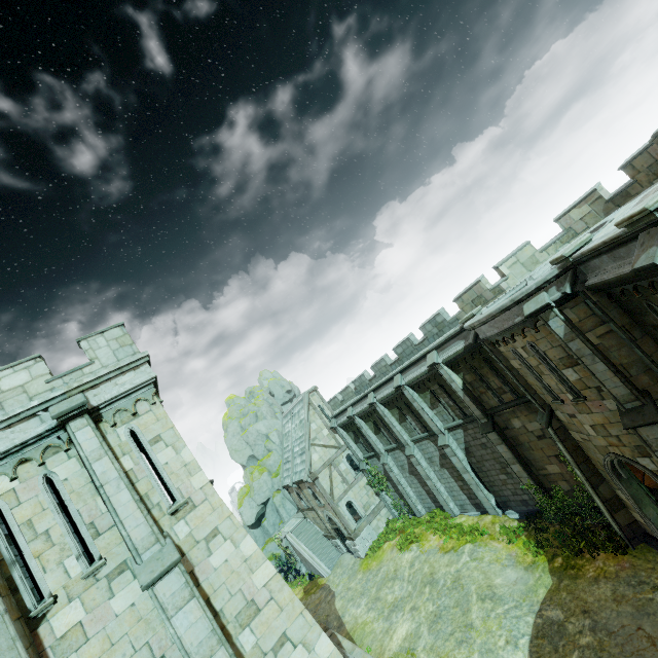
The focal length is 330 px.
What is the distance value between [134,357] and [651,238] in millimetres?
12711

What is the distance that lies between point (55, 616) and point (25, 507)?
2.36m

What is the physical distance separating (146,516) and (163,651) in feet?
8.91

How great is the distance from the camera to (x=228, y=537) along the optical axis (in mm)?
8570

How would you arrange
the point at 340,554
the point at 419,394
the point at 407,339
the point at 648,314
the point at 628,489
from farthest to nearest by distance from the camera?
1. the point at 340,554
2. the point at 407,339
3. the point at 419,394
4. the point at 628,489
5. the point at 648,314

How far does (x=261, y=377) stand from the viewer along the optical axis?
67.5m

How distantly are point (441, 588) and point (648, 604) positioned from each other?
29.2 feet

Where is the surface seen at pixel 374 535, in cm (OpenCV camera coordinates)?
(377, 1700, 2712)

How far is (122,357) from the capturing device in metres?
9.54

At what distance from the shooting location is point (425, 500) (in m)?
24.9

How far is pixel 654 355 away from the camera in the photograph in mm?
9367

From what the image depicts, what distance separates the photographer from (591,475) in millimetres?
13086

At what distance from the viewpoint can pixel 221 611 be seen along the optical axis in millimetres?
7766

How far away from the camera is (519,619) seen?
12.8 metres

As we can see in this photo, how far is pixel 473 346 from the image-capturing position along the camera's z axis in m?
16.7

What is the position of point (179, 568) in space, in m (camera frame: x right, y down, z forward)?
(-3.43, 5.49, 7.55)

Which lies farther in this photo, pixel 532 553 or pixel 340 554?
pixel 340 554

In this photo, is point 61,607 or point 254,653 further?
point 254,653

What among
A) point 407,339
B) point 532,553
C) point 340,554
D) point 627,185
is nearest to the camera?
point 627,185

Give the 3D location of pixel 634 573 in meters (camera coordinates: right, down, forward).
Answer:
(11.03, 8.81, 11.87)

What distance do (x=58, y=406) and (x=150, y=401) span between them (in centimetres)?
206

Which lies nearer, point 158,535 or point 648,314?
point 158,535

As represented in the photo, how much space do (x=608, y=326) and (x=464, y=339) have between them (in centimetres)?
717
